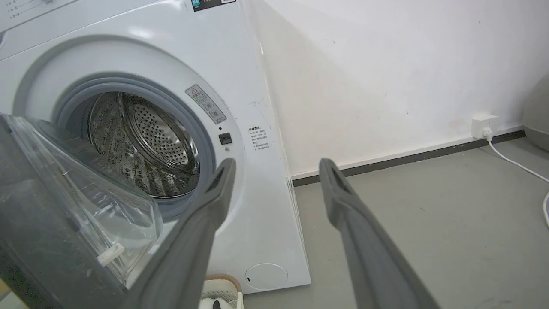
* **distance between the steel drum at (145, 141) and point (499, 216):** 120.4 cm
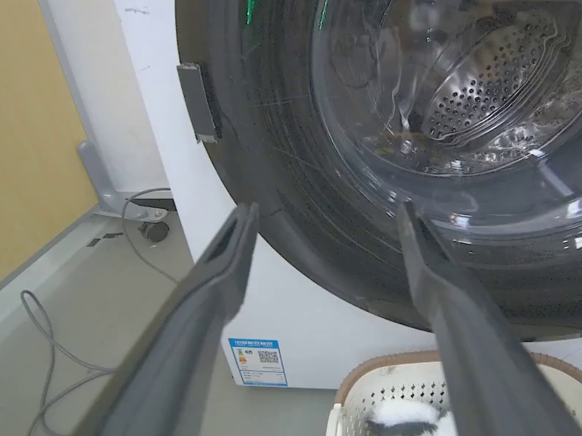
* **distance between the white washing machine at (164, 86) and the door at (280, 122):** 10.5 cm
